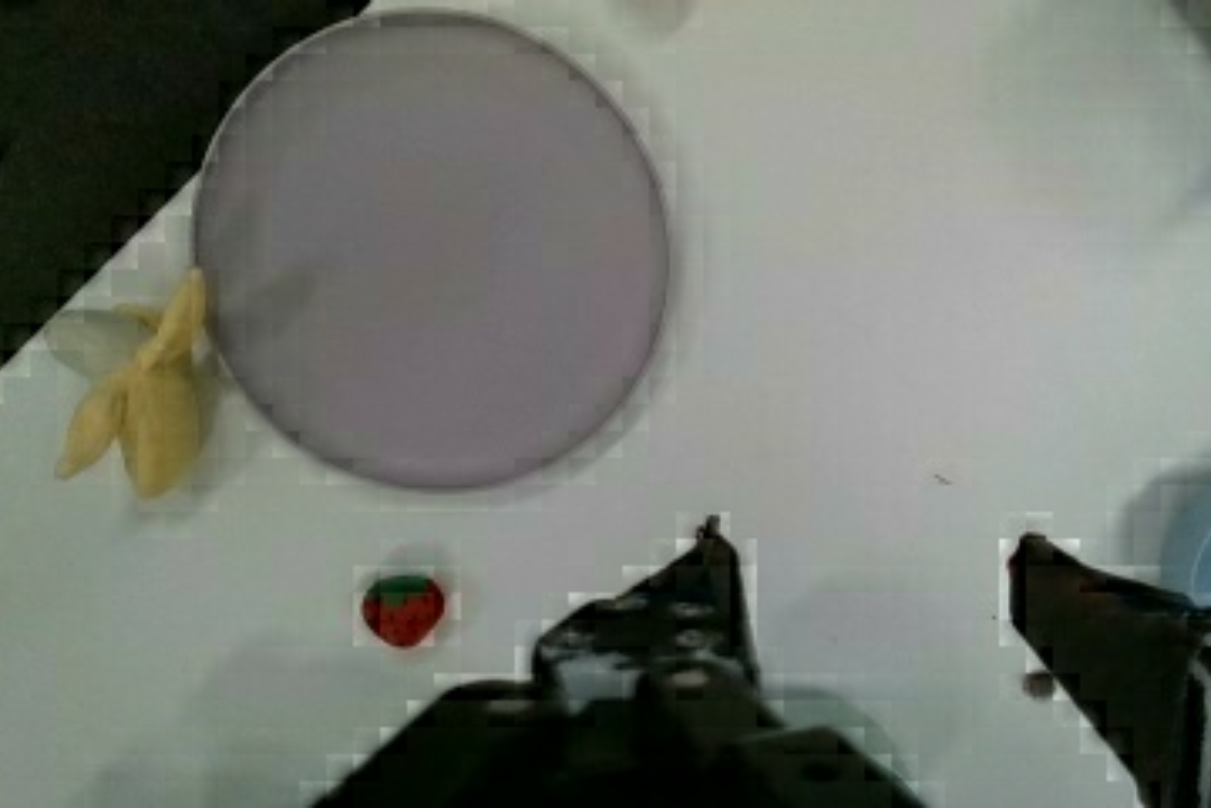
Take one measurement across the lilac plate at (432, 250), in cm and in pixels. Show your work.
Real size ≈ 23.8 cm
Edges: (196, 249), (667, 249)
Size in pixels = 667 - 196 = 471 px
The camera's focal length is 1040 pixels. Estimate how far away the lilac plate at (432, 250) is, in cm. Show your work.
Distance from the camera = focal length × real size / size in pixels = 1040 × 23.8 / 471 = 52.6 cm
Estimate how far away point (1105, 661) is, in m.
0.15
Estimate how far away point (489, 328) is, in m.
0.54
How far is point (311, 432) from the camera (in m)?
0.54
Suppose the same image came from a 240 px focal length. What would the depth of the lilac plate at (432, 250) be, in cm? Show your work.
Distance from the camera = focal length × real size / size in pixels = 240 × 23.8 / 471 = 12.1 cm
